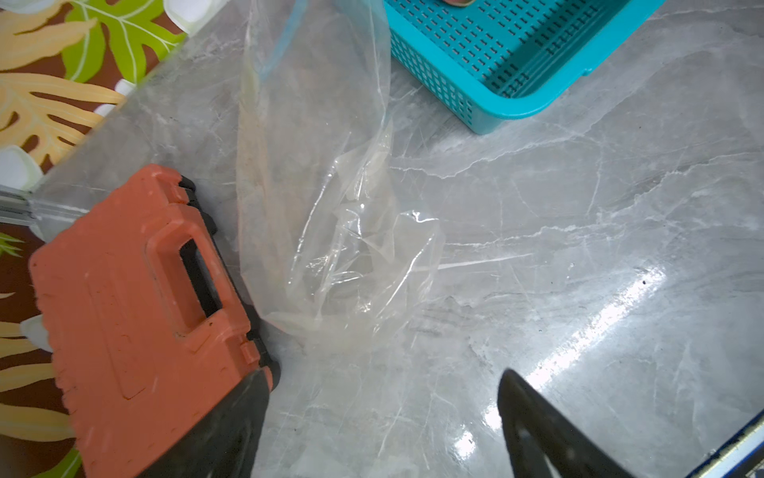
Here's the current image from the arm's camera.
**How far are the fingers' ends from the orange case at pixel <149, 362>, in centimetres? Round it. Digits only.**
28

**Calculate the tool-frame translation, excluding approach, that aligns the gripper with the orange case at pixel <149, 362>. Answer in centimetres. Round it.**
left: 22, then down: 13

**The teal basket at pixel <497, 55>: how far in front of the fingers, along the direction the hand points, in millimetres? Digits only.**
287

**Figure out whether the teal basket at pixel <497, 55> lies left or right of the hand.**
right

